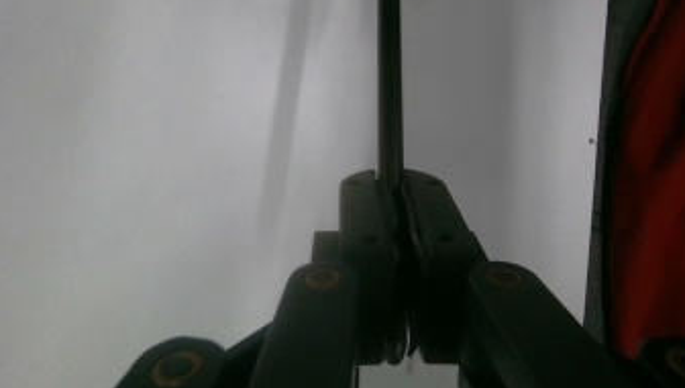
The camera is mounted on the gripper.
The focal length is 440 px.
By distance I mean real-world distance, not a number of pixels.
Tell me how far it is between pixel <469, 150> and pixel <604, 284>.
4.7 inches.
Which would the camera see as farther away: pixel <469, 150> or pixel <604, 284>?
Pixel <604, 284>.
Would you say pixel <567, 21> is behind pixel <41, 386>, depth-wise, from the camera's view? (yes/no)
Yes.
Tell me the distance from the viewpoint to pixel <9, 380>.
4.7 inches.
